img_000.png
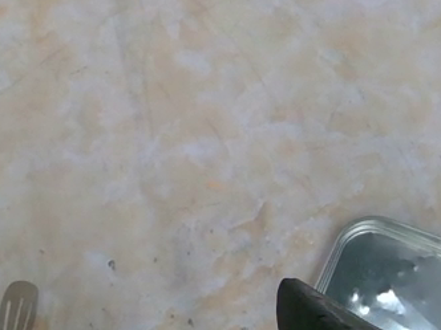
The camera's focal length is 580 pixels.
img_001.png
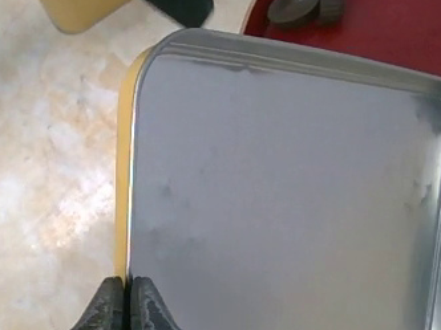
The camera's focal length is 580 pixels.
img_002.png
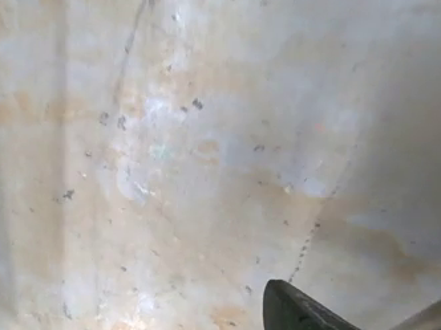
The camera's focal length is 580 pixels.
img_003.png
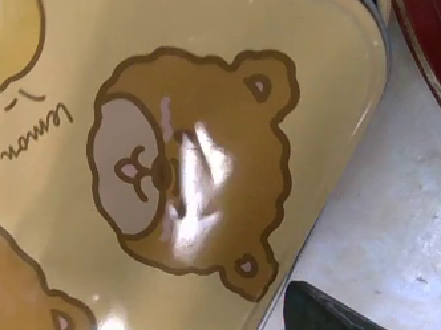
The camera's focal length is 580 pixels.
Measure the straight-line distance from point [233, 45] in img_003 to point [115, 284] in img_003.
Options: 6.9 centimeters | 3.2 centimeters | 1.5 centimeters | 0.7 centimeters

6.9 centimeters

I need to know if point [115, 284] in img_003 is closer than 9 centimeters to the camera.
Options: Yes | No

No

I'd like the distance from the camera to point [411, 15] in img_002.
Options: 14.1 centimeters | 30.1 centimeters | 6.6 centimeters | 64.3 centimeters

14.1 centimeters

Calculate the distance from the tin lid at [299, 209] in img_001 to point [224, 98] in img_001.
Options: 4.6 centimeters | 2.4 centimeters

4.6 centimeters

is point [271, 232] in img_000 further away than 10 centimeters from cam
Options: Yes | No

Yes

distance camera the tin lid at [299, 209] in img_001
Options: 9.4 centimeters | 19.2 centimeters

19.2 centimeters

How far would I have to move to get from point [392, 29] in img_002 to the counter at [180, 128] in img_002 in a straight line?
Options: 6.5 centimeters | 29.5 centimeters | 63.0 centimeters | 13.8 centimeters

6.5 centimeters

